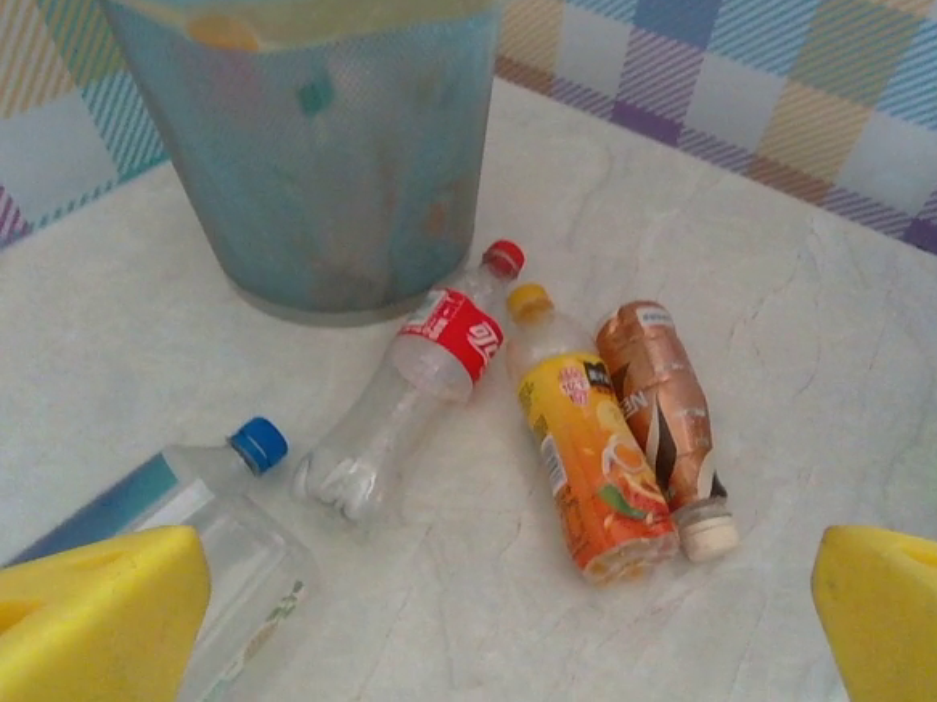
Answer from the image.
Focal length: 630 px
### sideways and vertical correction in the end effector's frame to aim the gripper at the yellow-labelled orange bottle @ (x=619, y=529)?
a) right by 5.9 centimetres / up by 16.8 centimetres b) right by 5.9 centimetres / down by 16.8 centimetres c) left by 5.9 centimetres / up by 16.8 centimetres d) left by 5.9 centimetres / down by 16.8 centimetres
b

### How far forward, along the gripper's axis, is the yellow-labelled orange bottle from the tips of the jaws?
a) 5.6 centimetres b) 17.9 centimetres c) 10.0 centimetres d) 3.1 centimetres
b

